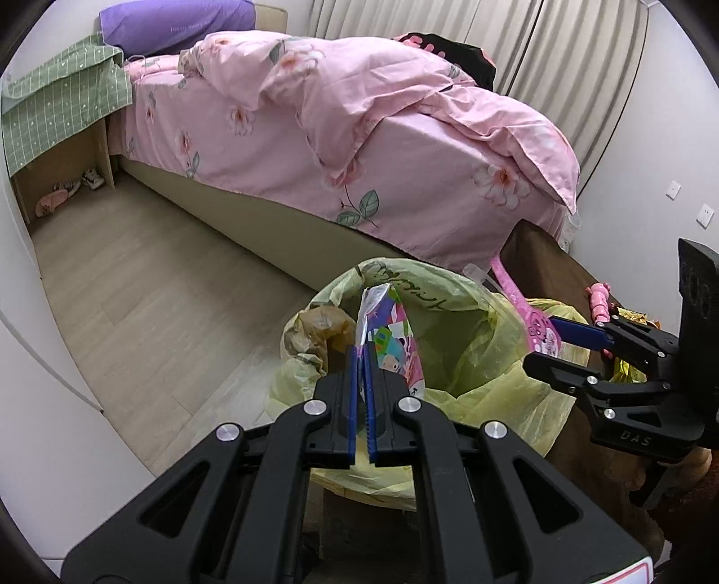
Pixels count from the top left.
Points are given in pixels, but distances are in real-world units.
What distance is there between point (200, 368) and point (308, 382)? around 60.0 cm
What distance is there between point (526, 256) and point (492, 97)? around 34.9 cm
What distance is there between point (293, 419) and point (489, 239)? around 51.6 cm
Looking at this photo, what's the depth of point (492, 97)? around 41.1 cm
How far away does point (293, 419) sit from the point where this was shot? around 7.2 cm
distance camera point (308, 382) around 16.3 cm
